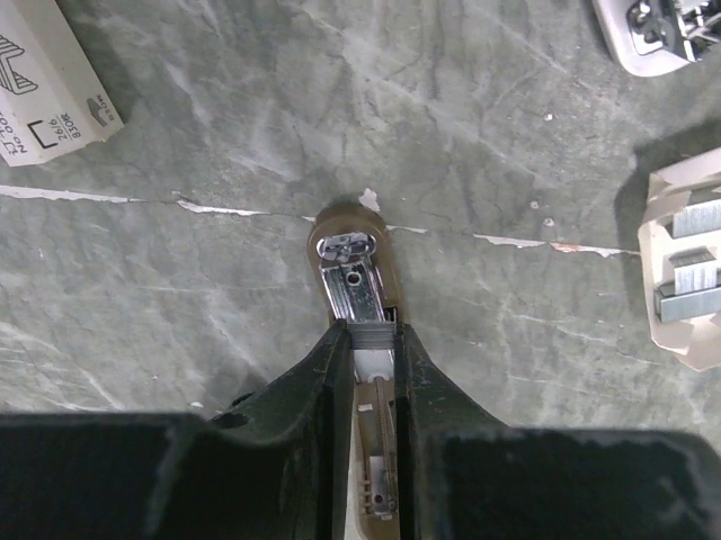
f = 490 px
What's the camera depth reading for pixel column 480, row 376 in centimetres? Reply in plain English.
From the look of it, pixel column 480, row 376 is 20.3 centimetres from the camera.
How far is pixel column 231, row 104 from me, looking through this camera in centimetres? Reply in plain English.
Along the camera's viewing axis, pixel column 231, row 104 is 14.5 centimetres out.
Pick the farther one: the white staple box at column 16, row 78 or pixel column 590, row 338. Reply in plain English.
Of the two, the white staple box at column 16, row 78 and pixel column 590, row 338, the farther is pixel column 590, row 338.
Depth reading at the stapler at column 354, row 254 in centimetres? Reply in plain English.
From the lens, the stapler at column 354, row 254 is about 15.3 centimetres away.
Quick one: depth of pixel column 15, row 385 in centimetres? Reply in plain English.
The picture puts pixel column 15, row 385 at a depth of 22.1 centimetres.
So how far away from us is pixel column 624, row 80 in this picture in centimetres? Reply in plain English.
Pixel column 624, row 80 lies at roughly 13.3 centimetres from the camera.
